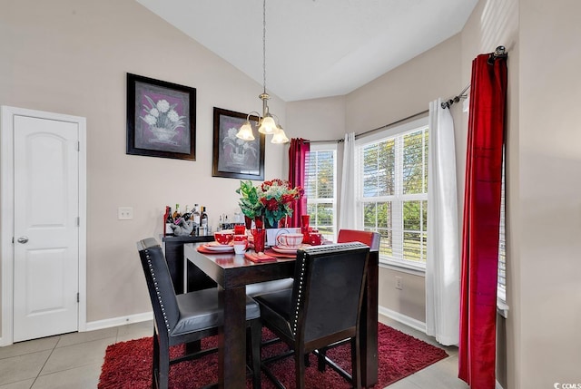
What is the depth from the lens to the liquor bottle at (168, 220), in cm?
289.5
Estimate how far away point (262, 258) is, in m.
1.56
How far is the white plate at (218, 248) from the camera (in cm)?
180.7
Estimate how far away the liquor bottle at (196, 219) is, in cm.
304.7
